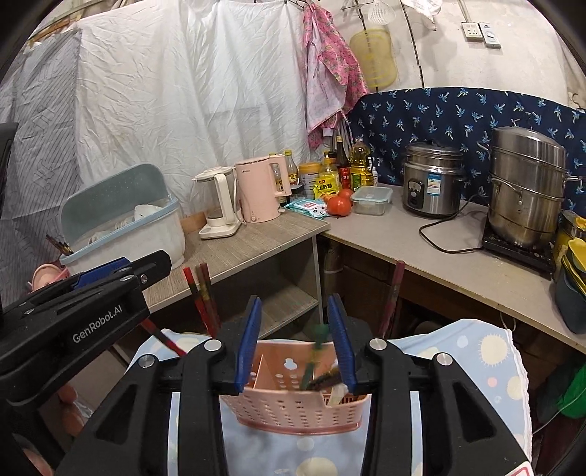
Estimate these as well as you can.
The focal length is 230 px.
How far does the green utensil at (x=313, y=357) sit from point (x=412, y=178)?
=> 72.1 cm
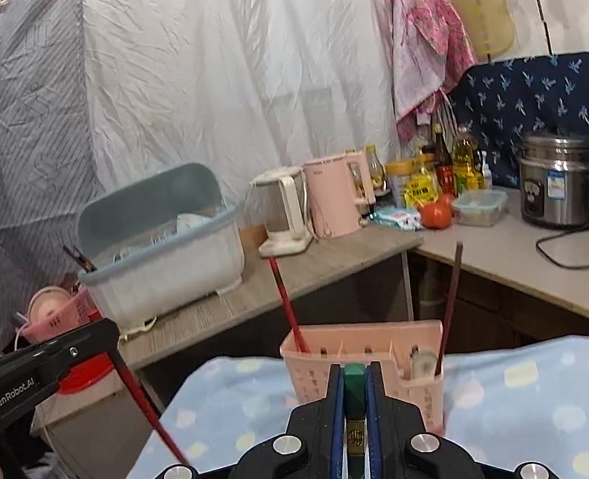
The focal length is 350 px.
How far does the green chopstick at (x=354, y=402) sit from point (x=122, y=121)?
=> 101.5 cm
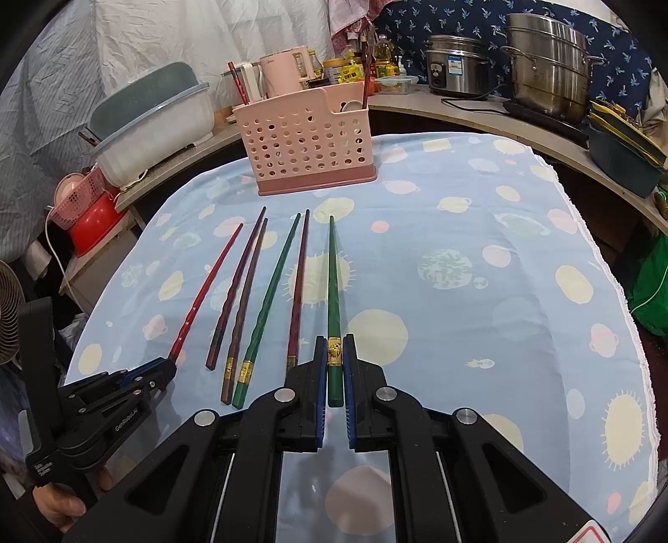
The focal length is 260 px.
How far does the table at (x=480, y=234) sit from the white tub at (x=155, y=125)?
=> 79.2 cm
